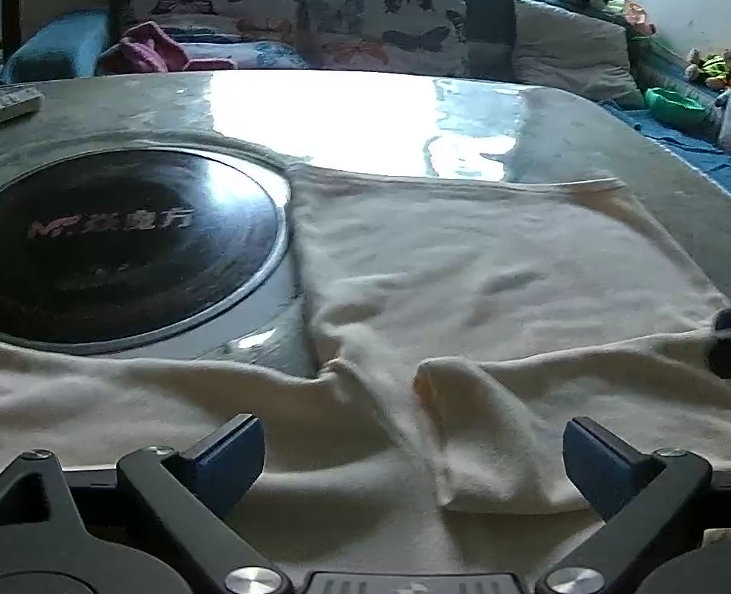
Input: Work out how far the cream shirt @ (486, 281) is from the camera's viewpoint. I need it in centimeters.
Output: 31.2 centimeters
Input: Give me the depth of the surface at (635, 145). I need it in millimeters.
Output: 602 millimeters
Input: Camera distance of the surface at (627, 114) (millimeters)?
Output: 1851 millimeters
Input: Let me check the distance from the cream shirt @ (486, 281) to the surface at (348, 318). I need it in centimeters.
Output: 9.3 centimeters
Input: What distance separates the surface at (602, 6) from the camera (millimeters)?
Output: 2149 millimeters
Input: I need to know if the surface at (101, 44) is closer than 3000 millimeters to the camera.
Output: yes
